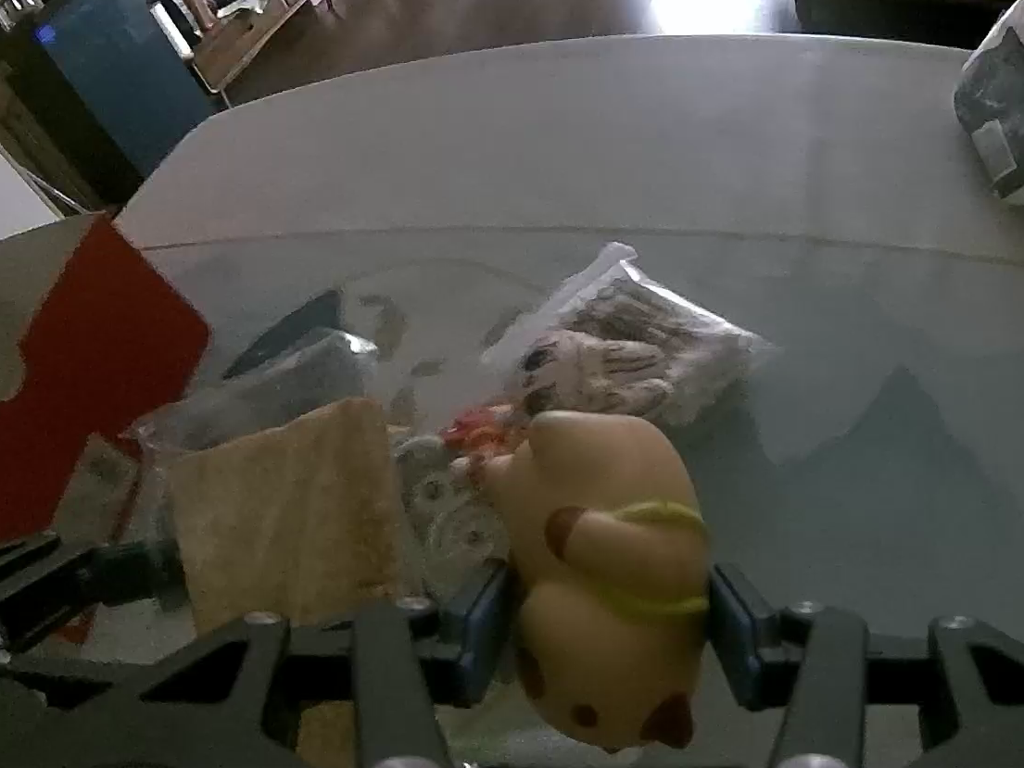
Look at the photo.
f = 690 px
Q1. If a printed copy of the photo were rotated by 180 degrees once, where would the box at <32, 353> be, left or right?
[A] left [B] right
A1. B

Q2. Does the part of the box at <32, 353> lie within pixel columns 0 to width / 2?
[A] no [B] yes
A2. B

